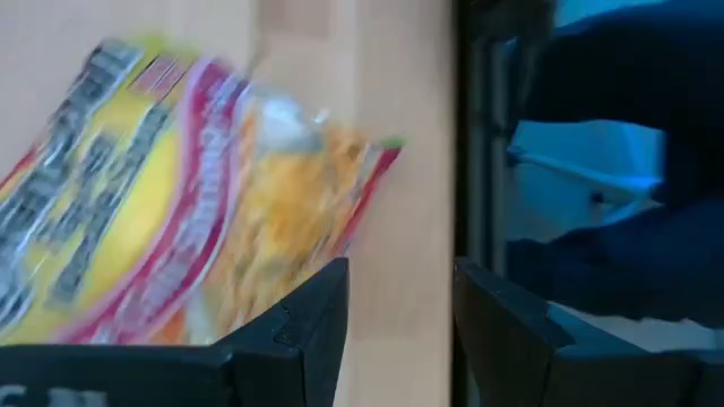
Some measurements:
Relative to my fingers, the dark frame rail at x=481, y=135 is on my right.
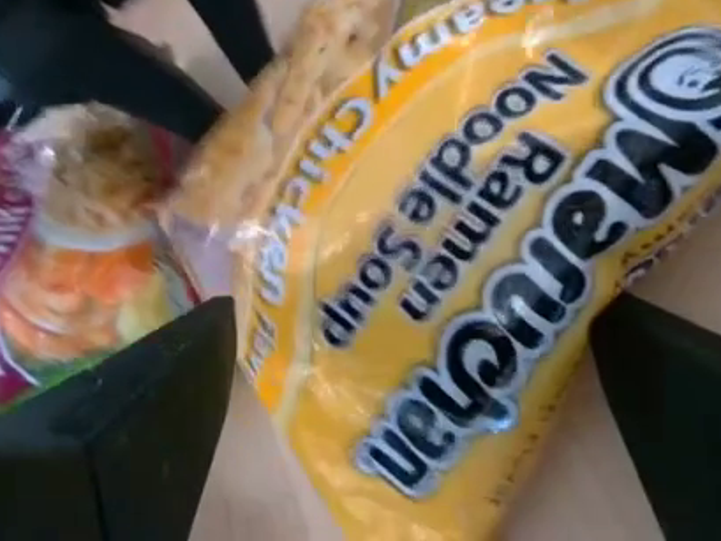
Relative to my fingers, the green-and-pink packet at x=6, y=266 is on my left.
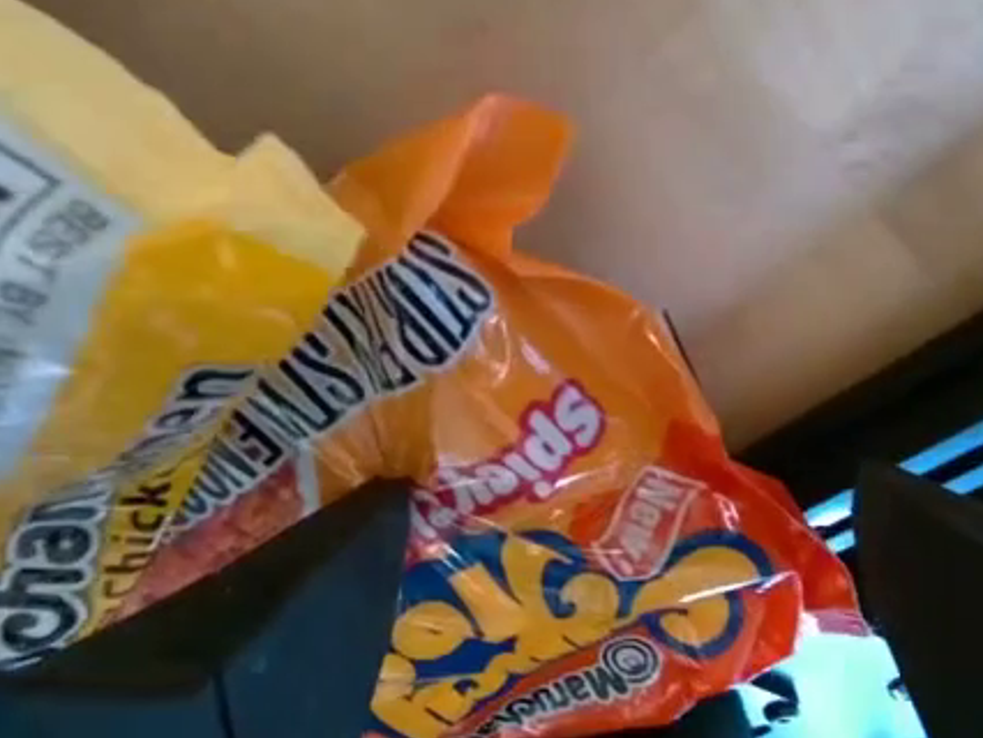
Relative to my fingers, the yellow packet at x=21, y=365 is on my left.
